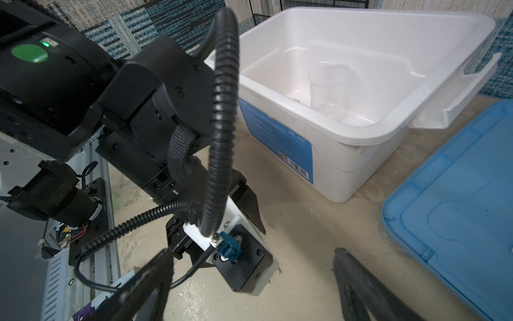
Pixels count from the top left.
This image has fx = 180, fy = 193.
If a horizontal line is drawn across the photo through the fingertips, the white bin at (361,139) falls above it.
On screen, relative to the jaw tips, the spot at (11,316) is lower.
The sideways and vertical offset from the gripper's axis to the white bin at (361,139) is 0.088 meters to the right and 0.035 meters up.
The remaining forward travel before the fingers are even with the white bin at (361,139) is 0.073 meters.
